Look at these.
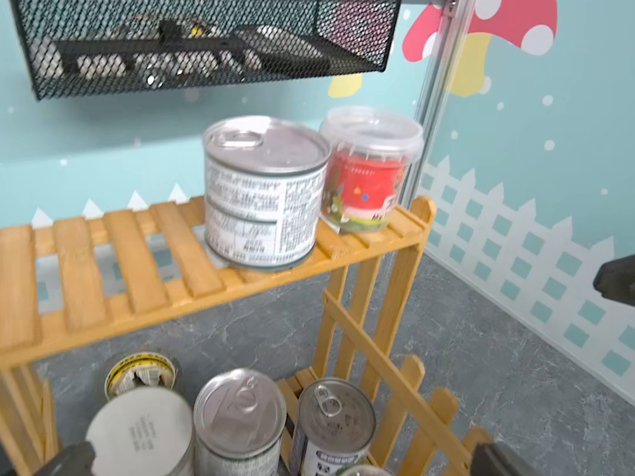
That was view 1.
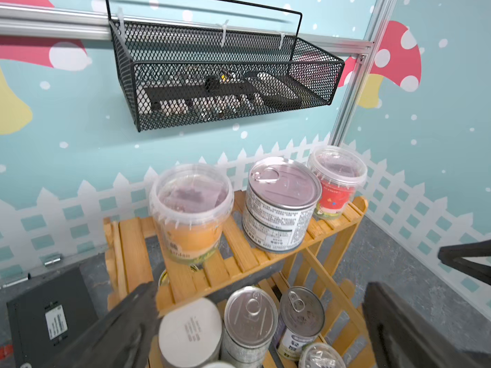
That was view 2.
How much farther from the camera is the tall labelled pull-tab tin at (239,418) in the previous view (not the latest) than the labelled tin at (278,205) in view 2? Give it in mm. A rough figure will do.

109 mm

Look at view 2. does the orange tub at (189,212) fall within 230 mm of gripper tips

yes

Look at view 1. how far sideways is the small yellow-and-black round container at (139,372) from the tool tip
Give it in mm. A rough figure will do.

left: 172 mm

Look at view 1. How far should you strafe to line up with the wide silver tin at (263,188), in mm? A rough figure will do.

left: 7 mm

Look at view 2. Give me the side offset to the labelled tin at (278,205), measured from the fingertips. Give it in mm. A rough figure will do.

right: 18 mm

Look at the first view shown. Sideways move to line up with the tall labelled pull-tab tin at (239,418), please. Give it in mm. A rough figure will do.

left: 30 mm

